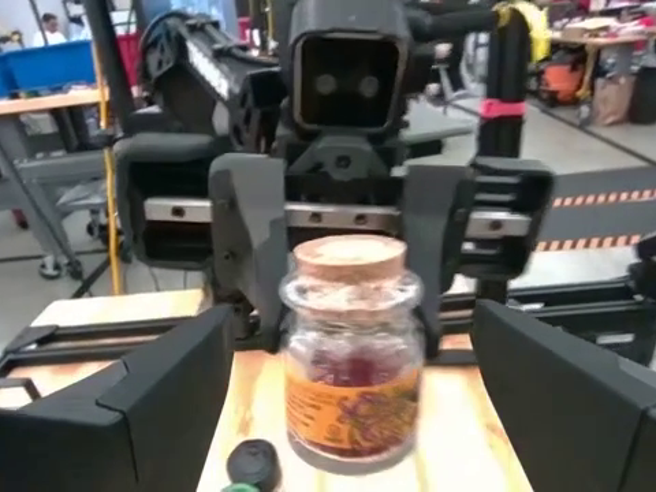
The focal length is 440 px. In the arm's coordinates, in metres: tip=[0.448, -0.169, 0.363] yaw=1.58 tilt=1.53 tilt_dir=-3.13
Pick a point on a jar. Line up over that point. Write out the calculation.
Jar: at (346, 362)
Where the gripper would land: (355, 327)
Gap right in the image ≈ -0.003 m
Gap up in the image ≈ -0.003 m
Image right, in the arm's axes = (cos(yaw), sin(yaw)) = (cos(1.58), sin(1.58)) = (-0.009, 1.000)
Image up, in the arm's axes = (-sin(yaw), cos(yaw)) = (-1.000, -0.009)
Move = gap right * image right + gap up * image up = -0.003 * (-0.009, 1.000) + (-0.003) * (-1.000, -0.009) = (0.003, -0.003) m
New position = tip + move = (0.448, -0.169) + (0.003, -0.003) = (0.451, -0.172) m
Length of the move = sqrt(0.003^2 + (-0.003)^2) = 0.004 m
Lined up already (within 0.02 m)? 0.004 < 0.02, so yes
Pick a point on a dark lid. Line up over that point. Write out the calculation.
Dark lid: at (246, 463)
Where the gripper would land: (355, 327)
Gap right in the image ≈ -0.092 m
Gap up in the image ≈ 0.175 m, after correcting for the viewing angle (in raw pixels, the point is below the landing spot)
Image right, in the arm's axes = (cos(yaw), sin(yaw)) = (cos(1.58), sin(1.58)) = (-0.009, 1.000)
Image up, in the arm's axes = (-sin(yaw), cos(yaw)) = (-1.000, -0.009)
Move = gap right * image right + gap up * image up = -0.092 * (-0.009, 1.000) + 0.175 * (-1.000, -0.009) = (-0.174, -0.094) m
New position = tip + move = (0.448, -0.169) + (-0.174, -0.094) = (0.274, -0.263) m
Length of the move = sqrt((-0.174)^2 + (-0.094)^2) = 0.198 m
Lined up already (within 0.02 m)? 0.198 >= 0.02, so no
